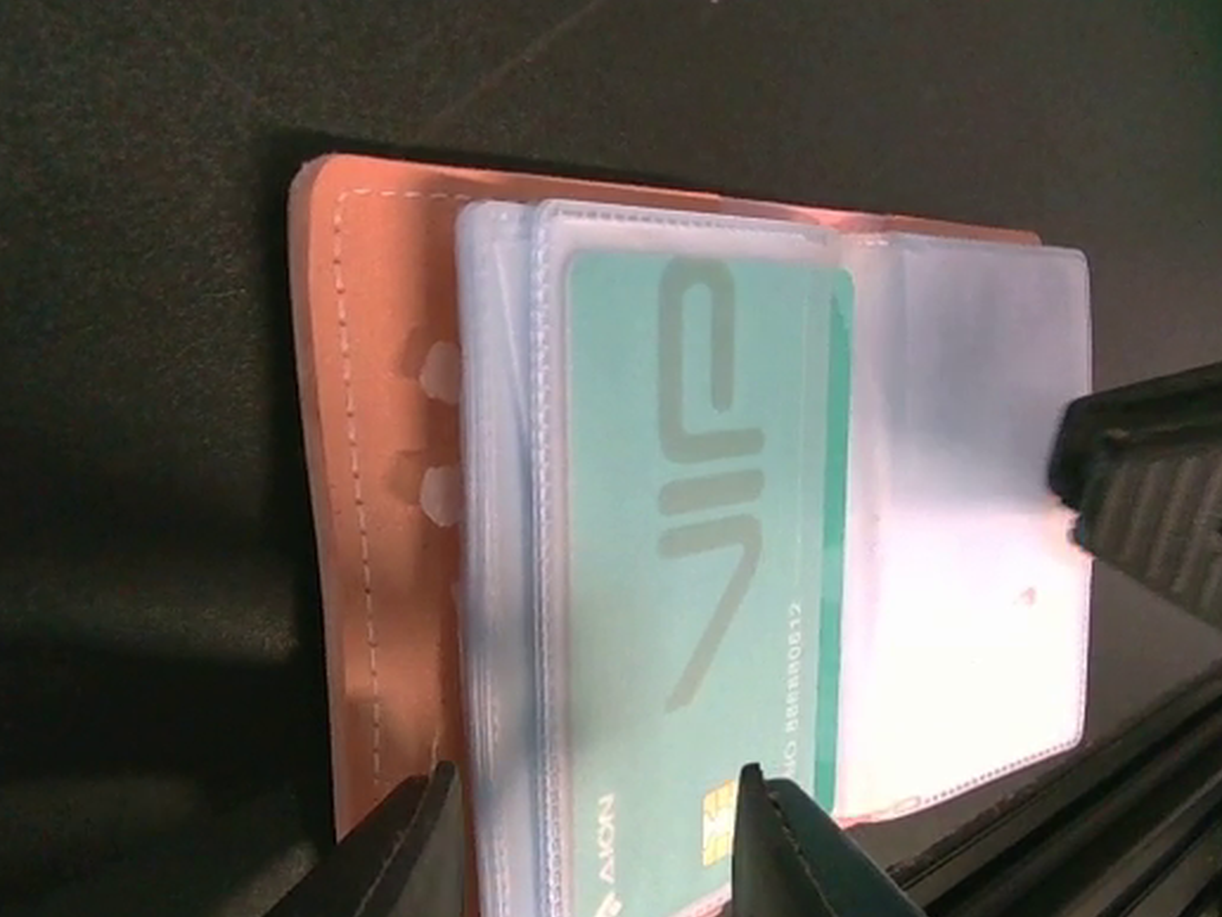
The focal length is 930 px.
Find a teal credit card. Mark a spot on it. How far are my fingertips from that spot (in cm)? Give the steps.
Where the fingertips would meet: pixel (600, 823), depth ≈ 9.6 cm
Teal credit card: pixel (704, 363), depth ≈ 11.3 cm
Ahead = object depth - fingertip depth = 11.3 - 9.6 = 1.7 cm
Right of the fingertips ≈ 1.3 cm
Down from the fingertips ≈ -5.0 cm
Straight-line distance = √(ahead² + right² + down²) = √(1.7² + 1.3² + (-5.0)²) = 5.4 cm
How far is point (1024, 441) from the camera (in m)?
0.164
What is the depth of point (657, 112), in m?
0.120
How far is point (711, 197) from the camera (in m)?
0.127
